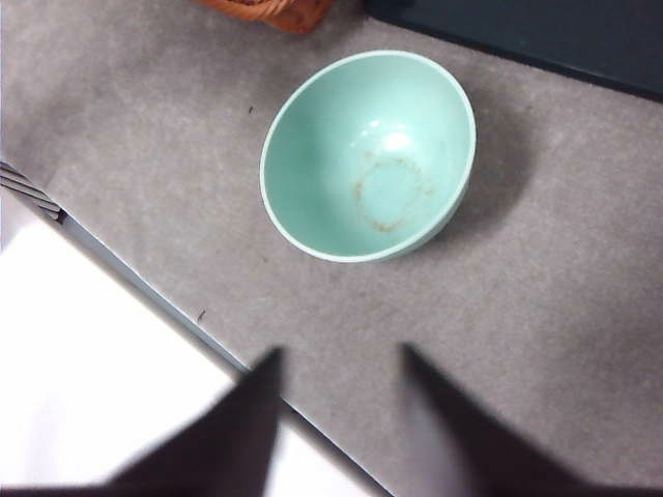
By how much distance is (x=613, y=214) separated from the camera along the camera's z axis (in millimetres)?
243

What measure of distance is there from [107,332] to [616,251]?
34.1cm

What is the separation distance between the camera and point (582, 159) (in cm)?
25.6

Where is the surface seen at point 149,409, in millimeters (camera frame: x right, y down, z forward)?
(-130, 111, 321)

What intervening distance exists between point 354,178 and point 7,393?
12.99 inches

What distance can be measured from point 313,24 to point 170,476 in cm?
33.9

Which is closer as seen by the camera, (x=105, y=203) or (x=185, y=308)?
(x=185, y=308)

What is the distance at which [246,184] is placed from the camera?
339mm

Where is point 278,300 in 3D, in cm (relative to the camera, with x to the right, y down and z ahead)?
(-4.0, 3.5, 30.5)

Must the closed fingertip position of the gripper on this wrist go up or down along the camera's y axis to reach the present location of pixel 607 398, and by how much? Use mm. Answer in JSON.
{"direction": "down", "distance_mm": 43}

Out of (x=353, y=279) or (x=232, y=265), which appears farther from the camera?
(x=232, y=265)

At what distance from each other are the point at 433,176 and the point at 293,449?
183 millimetres

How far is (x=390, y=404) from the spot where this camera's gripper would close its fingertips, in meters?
0.15

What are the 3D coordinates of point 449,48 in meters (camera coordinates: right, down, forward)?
(0.071, -0.129, 0.305)

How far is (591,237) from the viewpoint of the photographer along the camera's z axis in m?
0.24

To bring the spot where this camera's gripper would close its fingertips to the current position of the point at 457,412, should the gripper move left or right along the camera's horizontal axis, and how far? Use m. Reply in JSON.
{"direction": "right", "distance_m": 0.021}

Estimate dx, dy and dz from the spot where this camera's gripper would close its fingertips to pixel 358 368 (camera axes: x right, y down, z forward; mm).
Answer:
(10, 41, 151)

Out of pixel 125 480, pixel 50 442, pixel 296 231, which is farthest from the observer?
pixel 50 442

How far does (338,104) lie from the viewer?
281mm

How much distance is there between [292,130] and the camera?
0.27m

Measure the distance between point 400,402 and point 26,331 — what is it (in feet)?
1.04

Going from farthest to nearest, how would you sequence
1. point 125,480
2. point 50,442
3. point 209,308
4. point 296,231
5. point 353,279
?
point 50,442 > point 209,308 > point 353,279 > point 296,231 > point 125,480

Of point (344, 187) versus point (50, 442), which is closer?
point (344, 187)

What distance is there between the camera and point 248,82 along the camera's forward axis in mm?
362

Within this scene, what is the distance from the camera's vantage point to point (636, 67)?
25.3 centimetres

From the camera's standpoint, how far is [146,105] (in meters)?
0.40

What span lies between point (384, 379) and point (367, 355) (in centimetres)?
1.7
